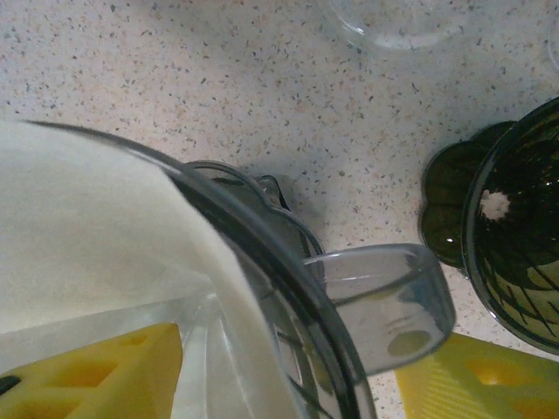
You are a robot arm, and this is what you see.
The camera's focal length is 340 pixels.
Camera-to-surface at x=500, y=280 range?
The depth is 15.8 centimetres.
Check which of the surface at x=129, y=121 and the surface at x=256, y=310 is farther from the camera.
The surface at x=129, y=121 is more distant.
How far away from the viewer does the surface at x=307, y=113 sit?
21.1 centimetres, roughly.
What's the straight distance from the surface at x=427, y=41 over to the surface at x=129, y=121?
It's about 19.1 centimetres.
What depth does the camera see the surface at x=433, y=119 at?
20.5 centimetres.
